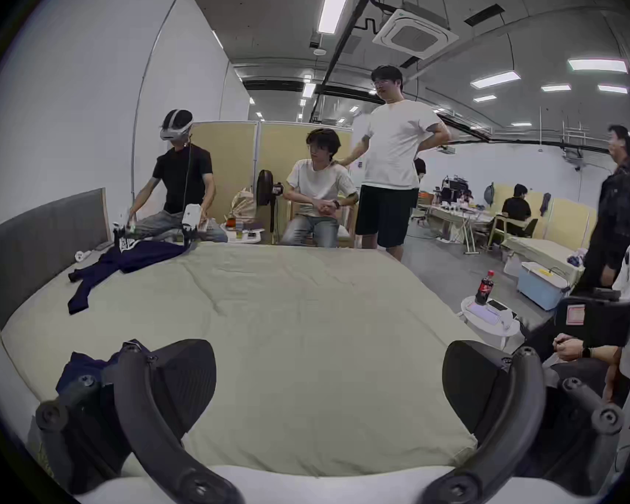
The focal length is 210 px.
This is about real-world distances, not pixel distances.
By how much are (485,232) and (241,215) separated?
3885mm

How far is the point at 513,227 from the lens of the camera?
2338mm

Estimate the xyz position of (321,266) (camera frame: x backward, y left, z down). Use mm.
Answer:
(-1013, -31, 71)

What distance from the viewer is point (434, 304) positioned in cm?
73.7

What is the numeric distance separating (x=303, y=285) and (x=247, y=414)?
550 mm

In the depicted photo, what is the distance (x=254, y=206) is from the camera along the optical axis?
202.2 centimetres

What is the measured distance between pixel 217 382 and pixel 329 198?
4.792 ft

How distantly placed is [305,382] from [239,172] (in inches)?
81.33

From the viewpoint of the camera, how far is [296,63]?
468.9cm

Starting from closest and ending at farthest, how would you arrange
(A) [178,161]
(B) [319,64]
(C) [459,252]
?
(A) [178,161] < (C) [459,252] < (B) [319,64]

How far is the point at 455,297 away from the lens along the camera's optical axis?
1.620 meters

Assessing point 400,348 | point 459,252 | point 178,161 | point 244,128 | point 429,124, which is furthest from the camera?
point 459,252

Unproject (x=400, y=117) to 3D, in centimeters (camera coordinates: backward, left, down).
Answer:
(-111.9, -55.5, -89.1)

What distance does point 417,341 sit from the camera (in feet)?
1.800

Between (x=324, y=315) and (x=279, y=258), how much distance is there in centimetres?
48.7

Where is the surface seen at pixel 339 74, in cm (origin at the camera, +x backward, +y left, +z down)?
(-502.4, -67.4, -564.6)

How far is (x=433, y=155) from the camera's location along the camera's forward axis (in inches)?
271.37

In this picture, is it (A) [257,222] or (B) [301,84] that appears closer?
(A) [257,222]

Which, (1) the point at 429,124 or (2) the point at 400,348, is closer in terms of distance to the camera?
(2) the point at 400,348

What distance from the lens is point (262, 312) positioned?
649 millimetres

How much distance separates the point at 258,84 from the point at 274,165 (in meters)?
5.442

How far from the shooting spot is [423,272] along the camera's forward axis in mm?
2105

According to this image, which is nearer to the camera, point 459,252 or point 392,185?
point 392,185
